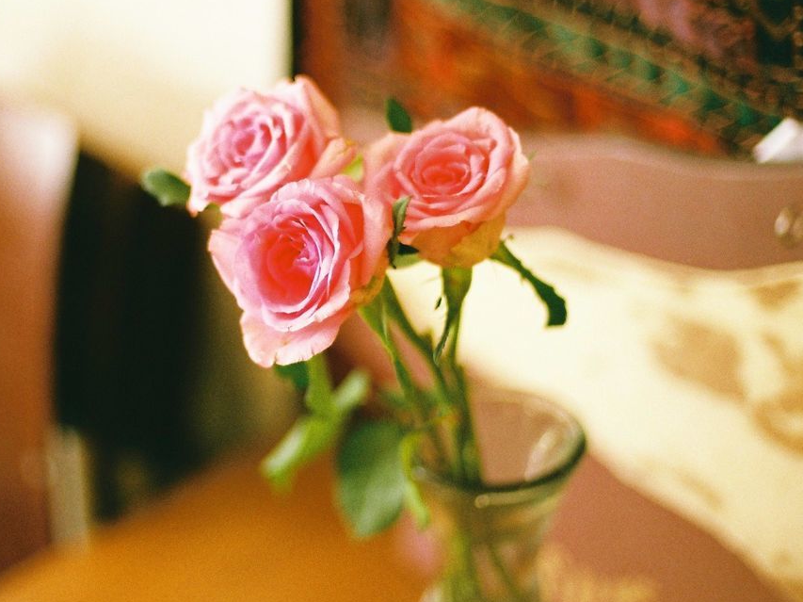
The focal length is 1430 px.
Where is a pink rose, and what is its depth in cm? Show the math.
Position in the image: (302, 266)
Edge pixels: (247, 348), (358, 188)
Size in pixels = sqrt((358 - 247)**2 + (348 - 188)**2) = 195 px
Real size ~ 6.0 cm
Depth = focal length * real size / size in pixels = 1430 * 6.0 / 195 = 44.0 cm
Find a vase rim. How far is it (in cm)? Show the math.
Position in the image: (528, 480)
Edge pixels: (434, 481), (583, 429)
Size in pixels = sqrt((583 - 434)**2 + (481 - 429)**2) = 158 px
Real size ~ 5.6 cm
Depth = focal length * real size / size in pixels = 1430 * 5.6 / 158 = 50.7 cm
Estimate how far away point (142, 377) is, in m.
0.880
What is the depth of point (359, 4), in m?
0.699
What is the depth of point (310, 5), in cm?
72.8
